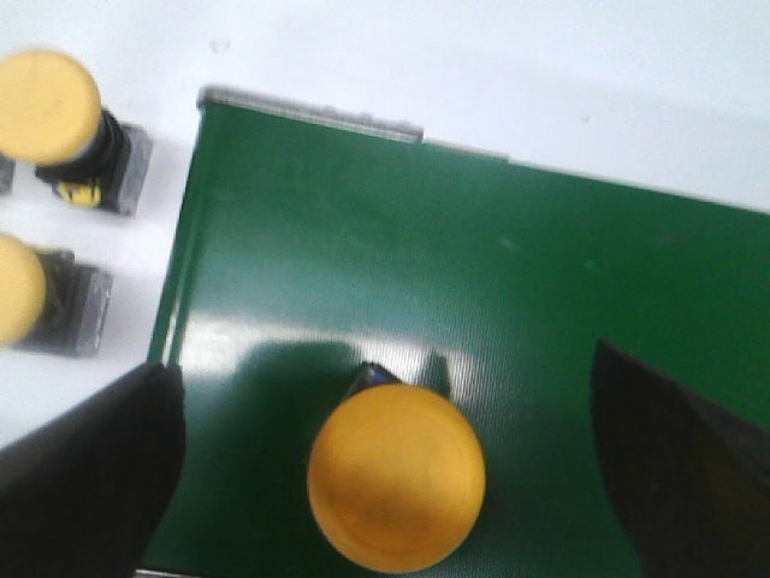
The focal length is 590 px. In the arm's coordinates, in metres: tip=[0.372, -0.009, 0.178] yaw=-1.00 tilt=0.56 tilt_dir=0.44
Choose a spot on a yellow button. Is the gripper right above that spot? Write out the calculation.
Yellow button: pixel (397, 478)
Going straight down, the gripper lands at: (380, 430)
Error right in the picture: about 0.003 m
Error up in the picture: about -0.009 m
Picture right, in the arm's axes = (cos(yaw), sin(yaw)) = (cos(-1.00), sin(-1.00)) = (0.540, -0.841)
Picture up, in the arm's axes = (-sin(yaw), cos(yaw)) = (0.841, 0.540)
Move = error right * picture right + error up * picture up = 0.003 * (0.540, -0.841) + (-0.009) * (0.841, 0.540) = (-0.006, -0.007) m
Goal = tip + move = (0.372, -0.009) + (-0.006, -0.007) = (0.366, -0.016) m
Distance to move = sqrt((-0.006)^2 + (-0.007)^2) = 0.009 m
Lined up (within 0.02 m)? 0.009 < 0.02, so yes
